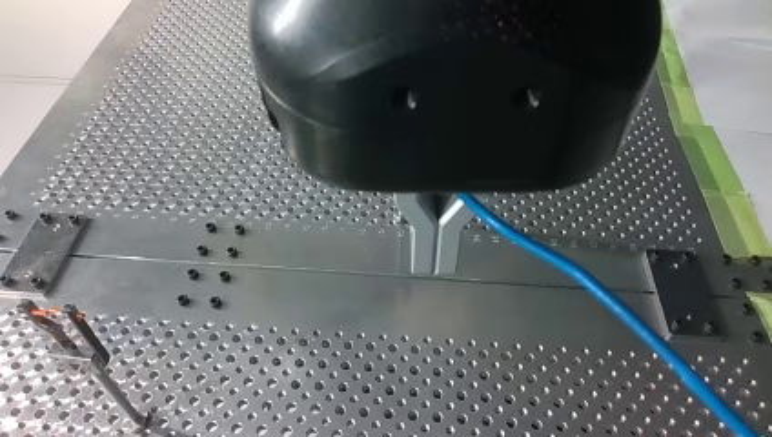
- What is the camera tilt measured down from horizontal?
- ~48°
